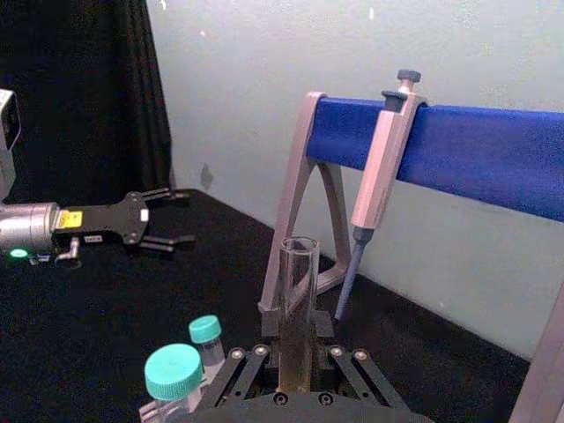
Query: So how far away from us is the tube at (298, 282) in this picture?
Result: ~5.5 inches
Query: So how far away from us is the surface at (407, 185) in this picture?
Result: ~17.4 inches
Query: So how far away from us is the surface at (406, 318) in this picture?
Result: ~17.2 inches
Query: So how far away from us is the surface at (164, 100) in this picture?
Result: ~37.6 inches
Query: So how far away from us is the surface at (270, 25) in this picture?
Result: ~22.0 inches
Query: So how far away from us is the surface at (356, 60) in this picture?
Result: ~17.8 inches
